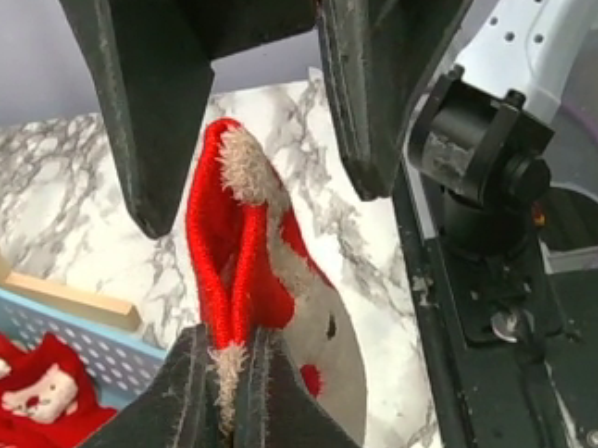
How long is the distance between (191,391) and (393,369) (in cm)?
43.6

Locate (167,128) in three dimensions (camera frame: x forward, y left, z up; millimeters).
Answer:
(196, 36, 26)

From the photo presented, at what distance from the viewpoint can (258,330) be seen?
0.450 ft

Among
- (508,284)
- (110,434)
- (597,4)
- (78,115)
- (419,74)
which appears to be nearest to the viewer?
(110,434)

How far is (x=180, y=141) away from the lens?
20.2 centimetres

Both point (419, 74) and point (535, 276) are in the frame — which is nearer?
point (419, 74)

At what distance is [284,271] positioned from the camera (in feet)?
0.52

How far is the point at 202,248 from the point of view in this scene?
0.445 ft

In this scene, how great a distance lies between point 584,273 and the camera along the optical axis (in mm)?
557

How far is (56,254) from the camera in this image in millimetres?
647

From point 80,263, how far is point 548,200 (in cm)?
40.6

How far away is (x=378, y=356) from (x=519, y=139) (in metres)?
0.18

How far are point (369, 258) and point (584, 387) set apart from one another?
0.626 feet

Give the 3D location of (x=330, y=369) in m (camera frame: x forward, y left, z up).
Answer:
(0.184, -0.008, -0.037)

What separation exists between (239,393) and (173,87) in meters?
0.11

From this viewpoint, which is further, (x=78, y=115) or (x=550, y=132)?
(x=78, y=115)

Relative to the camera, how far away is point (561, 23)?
1.507 feet

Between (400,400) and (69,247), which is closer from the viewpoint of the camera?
(400,400)

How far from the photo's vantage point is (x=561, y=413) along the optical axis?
480 mm

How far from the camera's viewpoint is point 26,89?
81.3cm

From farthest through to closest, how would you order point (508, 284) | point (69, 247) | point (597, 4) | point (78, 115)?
point (78, 115), point (69, 247), point (508, 284), point (597, 4)

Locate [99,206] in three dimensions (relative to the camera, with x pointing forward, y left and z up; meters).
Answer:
(0.683, 0.190, 0.016)

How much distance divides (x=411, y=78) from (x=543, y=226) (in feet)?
1.46
